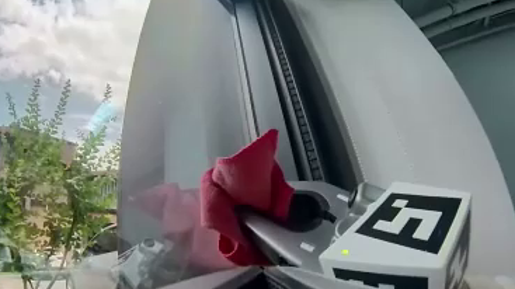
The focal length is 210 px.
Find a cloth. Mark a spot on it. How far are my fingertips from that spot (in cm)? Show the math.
Where the fingertips would meet: pixel (272, 258), depth ≈ 11.0 cm
Cloth: pixel (249, 178), depth ≈ 17.5 cm
Forward = object depth - fingertip depth = 17.5 - 11.0 = 6.5 cm
Right of the fingertips ≈ -1.5 cm
Down from the fingertips ≈ -3.8 cm
Distance = sqrt(forward^2 + right^2 + down^2) = sqrt(6.5^2 + (-1.5)^2 + (-3.8)^2) = 7.7 cm
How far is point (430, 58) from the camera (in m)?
0.303
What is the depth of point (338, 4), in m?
0.426
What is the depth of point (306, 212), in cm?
20.1
